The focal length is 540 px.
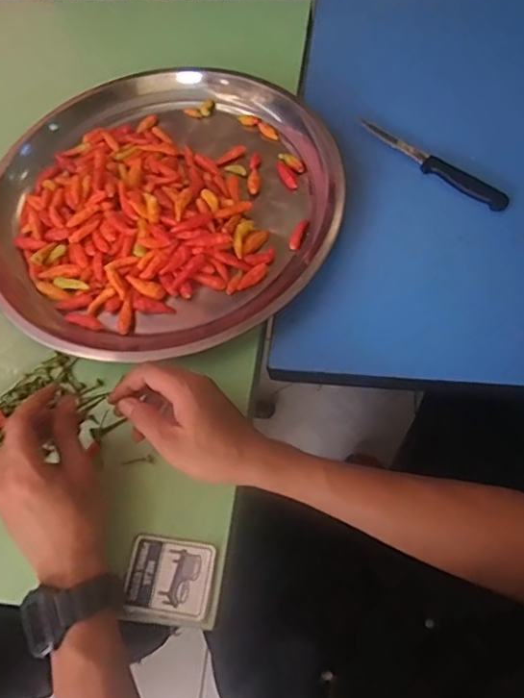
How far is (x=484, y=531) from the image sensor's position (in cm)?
40.7

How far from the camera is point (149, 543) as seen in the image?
0.472 m

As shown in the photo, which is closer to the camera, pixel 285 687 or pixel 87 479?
pixel 87 479

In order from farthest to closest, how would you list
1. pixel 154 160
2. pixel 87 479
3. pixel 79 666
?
pixel 154 160, pixel 87 479, pixel 79 666

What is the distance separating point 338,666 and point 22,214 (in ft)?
1.838

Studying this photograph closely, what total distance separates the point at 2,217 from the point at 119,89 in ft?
0.625

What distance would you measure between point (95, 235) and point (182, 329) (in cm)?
14.3

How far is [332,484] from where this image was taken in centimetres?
43.1

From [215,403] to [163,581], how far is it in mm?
146

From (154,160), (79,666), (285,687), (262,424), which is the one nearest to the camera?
(79,666)

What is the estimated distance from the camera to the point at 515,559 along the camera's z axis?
405 mm

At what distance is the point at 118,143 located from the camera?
2.092ft

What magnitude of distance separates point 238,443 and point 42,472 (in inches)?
5.69

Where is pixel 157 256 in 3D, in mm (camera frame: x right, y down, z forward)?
(-109, -99, 560)

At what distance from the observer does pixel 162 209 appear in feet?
1.883

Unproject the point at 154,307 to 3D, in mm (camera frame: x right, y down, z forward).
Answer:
(-109, -45, 554)

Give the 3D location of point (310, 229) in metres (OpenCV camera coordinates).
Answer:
(0.052, -0.130, 0.563)

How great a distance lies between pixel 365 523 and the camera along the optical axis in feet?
1.443

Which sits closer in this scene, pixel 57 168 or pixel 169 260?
pixel 169 260

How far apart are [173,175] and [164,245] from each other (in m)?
0.098

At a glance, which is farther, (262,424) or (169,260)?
(262,424)

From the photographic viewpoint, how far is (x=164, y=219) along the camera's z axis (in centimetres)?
56.5

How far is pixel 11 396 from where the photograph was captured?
21.11 inches
